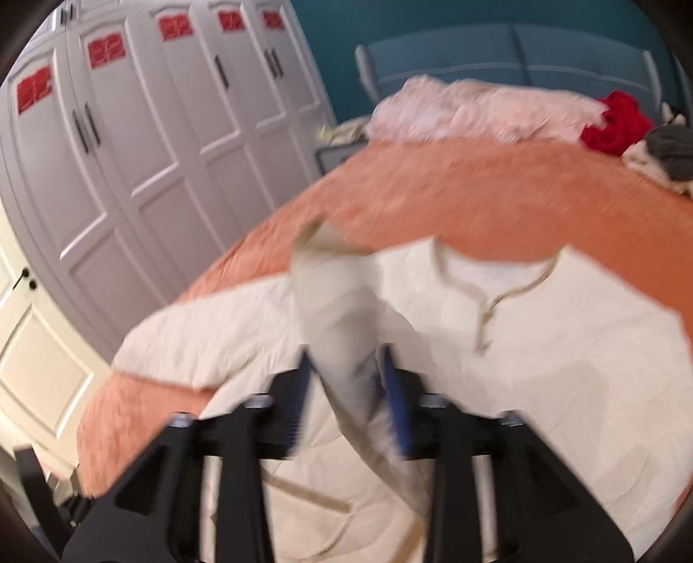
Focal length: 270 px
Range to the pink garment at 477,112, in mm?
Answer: Around 824 mm
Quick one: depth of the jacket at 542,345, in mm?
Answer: Around 194 mm
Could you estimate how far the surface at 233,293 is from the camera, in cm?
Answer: Around 40.0 cm
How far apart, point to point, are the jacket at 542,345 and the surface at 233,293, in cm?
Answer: Around 41.6 cm
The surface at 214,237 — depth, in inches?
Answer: Around 46.4 in
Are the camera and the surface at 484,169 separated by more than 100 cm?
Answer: No
